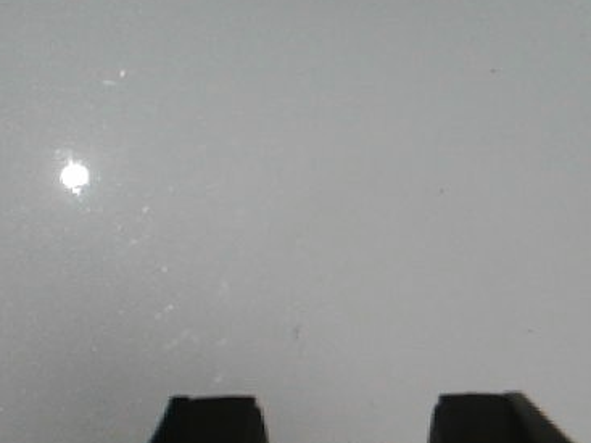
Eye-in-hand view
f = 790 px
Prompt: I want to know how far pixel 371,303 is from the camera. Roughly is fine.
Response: 36 centimetres.

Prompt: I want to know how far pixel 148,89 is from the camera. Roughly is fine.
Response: 41 centimetres.

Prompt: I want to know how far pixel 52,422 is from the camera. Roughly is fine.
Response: 33 centimetres.

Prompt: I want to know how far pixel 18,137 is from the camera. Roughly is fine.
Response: 39 centimetres.

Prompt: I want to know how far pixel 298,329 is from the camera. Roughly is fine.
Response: 35 centimetres.

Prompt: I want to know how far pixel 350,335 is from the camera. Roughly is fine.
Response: 35 centimetres.

